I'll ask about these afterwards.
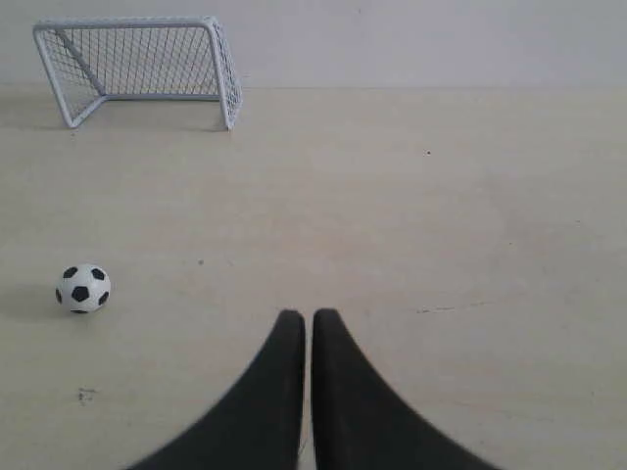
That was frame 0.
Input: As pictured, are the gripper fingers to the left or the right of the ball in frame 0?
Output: right
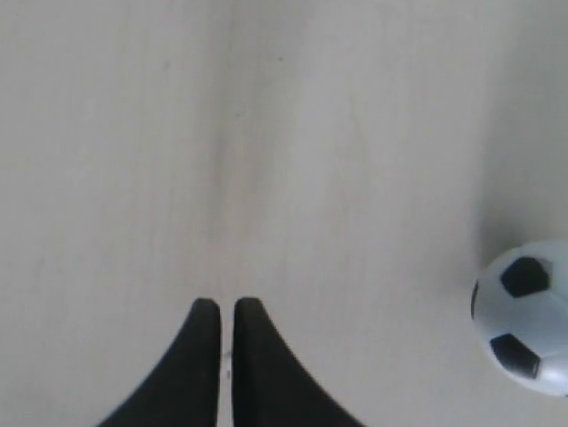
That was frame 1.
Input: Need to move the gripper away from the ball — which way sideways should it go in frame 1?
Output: left
